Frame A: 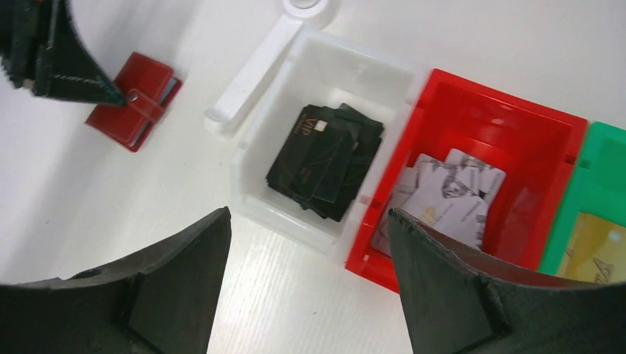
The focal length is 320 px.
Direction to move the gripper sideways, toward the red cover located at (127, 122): left.
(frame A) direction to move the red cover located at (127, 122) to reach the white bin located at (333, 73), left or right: right
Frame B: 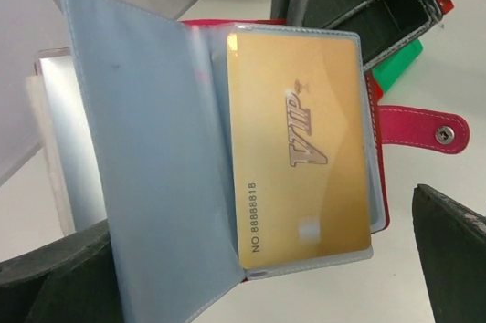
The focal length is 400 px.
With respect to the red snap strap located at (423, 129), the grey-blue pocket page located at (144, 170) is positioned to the left in the frame.
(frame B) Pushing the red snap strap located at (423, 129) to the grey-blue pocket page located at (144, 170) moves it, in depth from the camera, closer
